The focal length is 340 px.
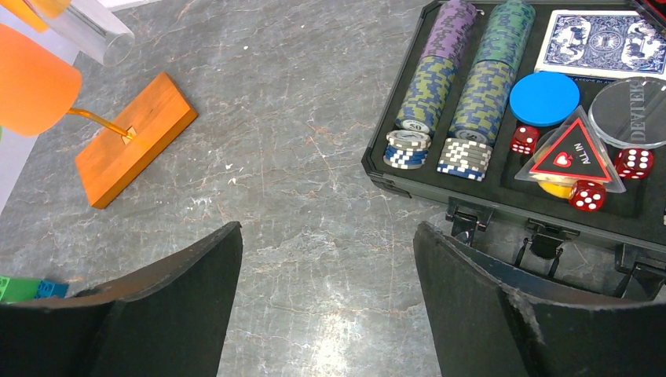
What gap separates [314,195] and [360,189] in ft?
0.18

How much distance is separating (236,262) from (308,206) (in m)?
0.26

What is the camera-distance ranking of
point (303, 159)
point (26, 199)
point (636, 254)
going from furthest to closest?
point (26, 199), point (303, 159), point (636, 254)

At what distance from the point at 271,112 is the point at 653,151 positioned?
389 mm

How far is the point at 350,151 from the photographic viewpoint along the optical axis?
39.4 centimetres

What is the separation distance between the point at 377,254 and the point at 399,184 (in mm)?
79

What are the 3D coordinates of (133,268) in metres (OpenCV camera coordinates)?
(-0.269, 0.107, 0.458)

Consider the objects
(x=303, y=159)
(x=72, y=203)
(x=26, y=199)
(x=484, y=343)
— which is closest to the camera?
(x=484, y=343)

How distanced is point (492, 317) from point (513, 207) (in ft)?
0.70

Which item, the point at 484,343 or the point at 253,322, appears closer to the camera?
the point at 484,343

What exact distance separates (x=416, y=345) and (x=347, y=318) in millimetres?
69

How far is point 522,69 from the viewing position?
296 millimetres

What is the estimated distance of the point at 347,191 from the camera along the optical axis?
379 mm

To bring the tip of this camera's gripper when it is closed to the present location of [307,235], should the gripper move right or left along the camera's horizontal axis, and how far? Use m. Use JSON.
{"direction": "left", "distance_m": 0.025}

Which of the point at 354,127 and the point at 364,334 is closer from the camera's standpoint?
the point at 364,334

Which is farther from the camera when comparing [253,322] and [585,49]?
[253,322]

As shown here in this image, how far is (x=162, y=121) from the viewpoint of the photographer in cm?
50.8

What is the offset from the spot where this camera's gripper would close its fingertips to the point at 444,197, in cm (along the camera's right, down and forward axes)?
(10.0, -1.0, 14.6)

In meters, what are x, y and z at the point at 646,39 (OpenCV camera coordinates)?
(0.246, -0.117, 0.263)

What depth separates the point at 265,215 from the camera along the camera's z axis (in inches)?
16.05

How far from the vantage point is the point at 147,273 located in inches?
3.51

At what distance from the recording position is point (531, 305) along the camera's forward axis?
62 millimetres

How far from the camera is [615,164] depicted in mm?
250

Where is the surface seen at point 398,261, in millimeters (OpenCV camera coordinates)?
(66, 71, 333)

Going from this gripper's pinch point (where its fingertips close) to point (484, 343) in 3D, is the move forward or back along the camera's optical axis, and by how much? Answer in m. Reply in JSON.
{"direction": "back", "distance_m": 0.069}

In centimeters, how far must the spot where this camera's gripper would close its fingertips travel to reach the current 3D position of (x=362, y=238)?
21.0

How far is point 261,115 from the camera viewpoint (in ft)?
1.53
